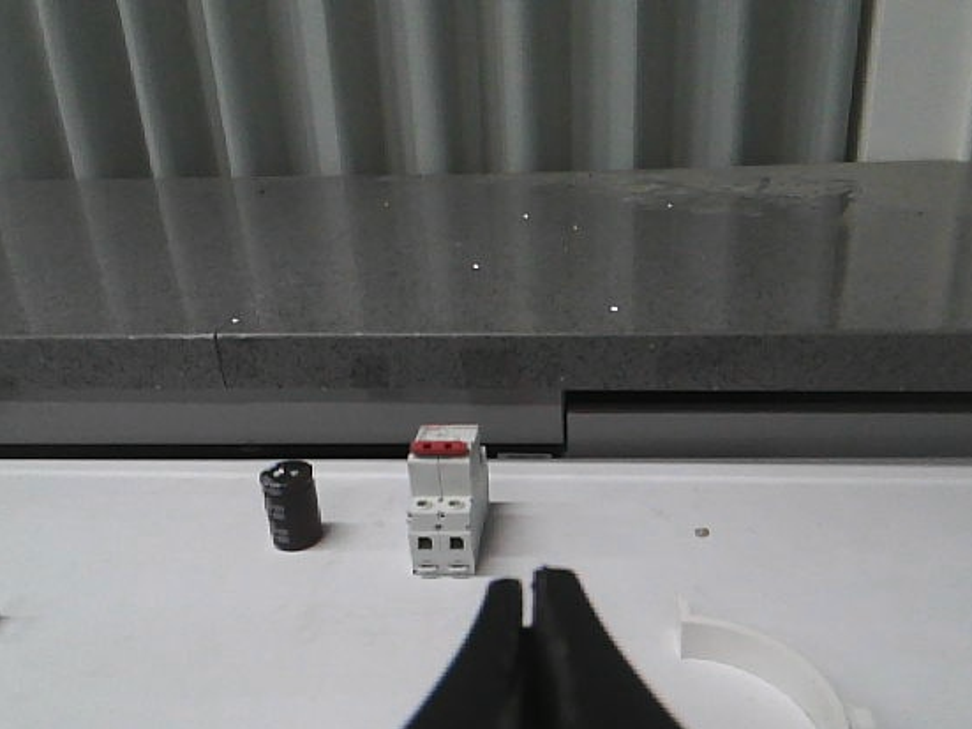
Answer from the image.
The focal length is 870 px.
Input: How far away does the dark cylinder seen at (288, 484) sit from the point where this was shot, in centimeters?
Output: Approximately 50 cm
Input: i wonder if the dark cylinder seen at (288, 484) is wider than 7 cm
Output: Nope
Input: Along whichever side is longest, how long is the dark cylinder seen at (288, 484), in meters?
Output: Approximately 0.05 m
